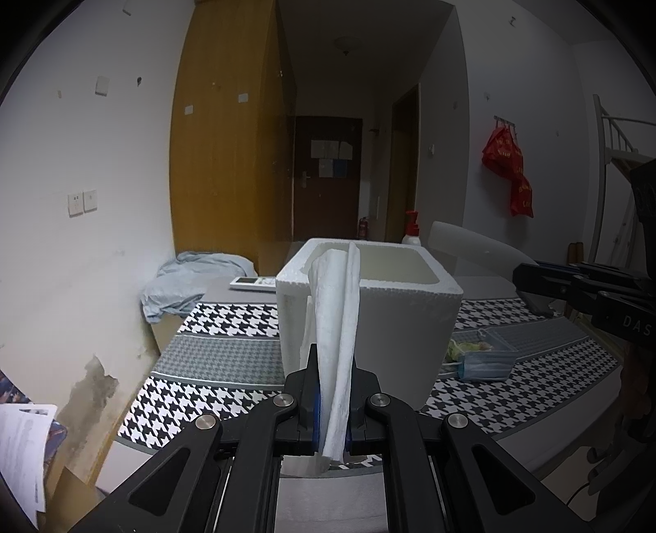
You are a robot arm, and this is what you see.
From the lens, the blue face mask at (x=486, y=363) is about 0.31 m away.
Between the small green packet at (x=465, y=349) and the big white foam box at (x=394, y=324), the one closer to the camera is the big white foam box.
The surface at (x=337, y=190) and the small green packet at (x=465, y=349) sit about 3.80 m from each other.
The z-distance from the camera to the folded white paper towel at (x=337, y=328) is 0.10 m.
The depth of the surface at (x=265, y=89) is 1.23 m.
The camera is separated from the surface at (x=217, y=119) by 1.15 m.
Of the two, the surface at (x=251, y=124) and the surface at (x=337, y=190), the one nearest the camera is the surface at (x=251, y=124).
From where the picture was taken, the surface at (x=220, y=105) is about 1.12 m away.
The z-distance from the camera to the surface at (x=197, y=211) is 1.38 m.
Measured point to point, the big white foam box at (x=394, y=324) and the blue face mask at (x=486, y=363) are 0.21 m apart.
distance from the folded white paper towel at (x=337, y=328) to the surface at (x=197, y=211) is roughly 1.60 m
